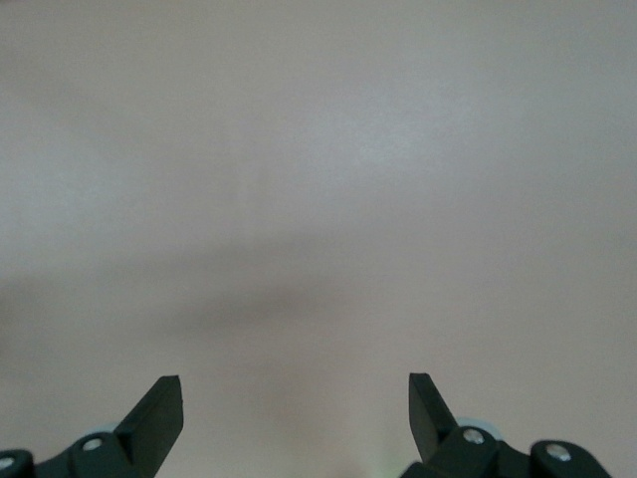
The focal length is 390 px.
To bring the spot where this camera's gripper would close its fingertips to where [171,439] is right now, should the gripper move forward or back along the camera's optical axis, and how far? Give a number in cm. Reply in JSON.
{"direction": "back", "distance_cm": 2.4}

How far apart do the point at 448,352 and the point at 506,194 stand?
0.281 meters

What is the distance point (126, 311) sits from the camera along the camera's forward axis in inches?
26.33

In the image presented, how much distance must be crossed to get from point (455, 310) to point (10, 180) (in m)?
0.778

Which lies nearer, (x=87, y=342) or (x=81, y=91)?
(x=81, y=91)

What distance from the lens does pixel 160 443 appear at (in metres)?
0.131

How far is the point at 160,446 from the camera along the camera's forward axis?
0.131 meters

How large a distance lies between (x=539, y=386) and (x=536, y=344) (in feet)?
0.262

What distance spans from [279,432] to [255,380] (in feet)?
0.360

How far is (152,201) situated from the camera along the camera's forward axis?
636 mm

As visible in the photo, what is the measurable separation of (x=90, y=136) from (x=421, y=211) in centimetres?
55.3

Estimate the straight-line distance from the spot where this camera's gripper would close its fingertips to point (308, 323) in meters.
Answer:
0.505

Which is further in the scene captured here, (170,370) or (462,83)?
(170,370)

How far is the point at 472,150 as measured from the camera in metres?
0.608

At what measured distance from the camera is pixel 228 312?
0.663 metres

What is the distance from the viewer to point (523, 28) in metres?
0.573

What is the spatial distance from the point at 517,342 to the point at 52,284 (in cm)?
80.9

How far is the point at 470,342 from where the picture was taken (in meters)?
0.657

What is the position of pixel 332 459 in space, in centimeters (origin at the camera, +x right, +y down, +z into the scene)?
(2.2, 40.3, 70.4)

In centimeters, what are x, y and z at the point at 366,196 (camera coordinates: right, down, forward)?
(7.4, -7.1, 62.6)

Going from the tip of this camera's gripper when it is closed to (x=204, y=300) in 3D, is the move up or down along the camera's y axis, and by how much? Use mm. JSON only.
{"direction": "down", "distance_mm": 43}

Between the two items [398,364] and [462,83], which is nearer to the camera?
[462,83]

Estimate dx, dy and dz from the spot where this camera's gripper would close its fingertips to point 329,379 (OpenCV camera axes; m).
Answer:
(0.027, 0.186, 0.514)

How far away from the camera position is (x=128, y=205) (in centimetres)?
63.8

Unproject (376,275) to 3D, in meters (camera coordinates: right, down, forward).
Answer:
(0.093, 0.058, 0.645)
